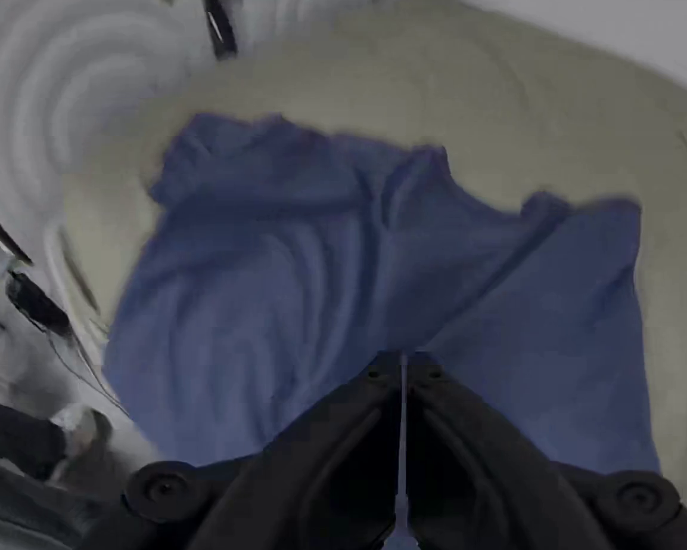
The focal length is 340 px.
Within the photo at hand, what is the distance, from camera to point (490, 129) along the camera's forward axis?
31.1 cm

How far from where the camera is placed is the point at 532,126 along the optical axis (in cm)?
31.0

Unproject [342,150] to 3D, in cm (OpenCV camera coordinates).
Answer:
(-0.3, -11.9, 31.2)

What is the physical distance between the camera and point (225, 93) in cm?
39.4

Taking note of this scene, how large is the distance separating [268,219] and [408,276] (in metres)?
0.13

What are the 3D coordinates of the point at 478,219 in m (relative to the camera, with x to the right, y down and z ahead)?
(0.109, -0.043, 0.257)

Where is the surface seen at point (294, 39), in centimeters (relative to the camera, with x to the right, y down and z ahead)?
(-10.2, -39.3, 48.2)

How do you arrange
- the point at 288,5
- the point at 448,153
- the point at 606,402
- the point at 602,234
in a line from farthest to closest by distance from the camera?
the point at 288,5 > the point at 448,153 > the point at 602,234 > the point at 606,402

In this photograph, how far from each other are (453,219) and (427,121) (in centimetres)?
13.3

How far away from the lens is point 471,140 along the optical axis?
30.4 cm

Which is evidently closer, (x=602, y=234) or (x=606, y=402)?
(x=606, y=402)

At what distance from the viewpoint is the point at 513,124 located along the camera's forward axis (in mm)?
314

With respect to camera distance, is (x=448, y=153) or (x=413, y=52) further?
(x=413, y=52)

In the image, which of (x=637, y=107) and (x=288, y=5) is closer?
(x=637, y=107)

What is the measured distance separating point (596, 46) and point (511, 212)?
710 millimetres

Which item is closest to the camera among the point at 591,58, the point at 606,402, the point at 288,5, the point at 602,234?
the point at 606,402

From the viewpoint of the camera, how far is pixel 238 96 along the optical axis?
1.266ft

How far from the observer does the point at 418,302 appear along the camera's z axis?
0.23m

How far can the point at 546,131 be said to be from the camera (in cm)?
30.4

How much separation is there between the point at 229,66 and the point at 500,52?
1.442 ft

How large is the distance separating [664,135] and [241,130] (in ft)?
1.87

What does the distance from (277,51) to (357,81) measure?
0.592ft

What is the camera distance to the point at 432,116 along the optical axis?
0.33 metres
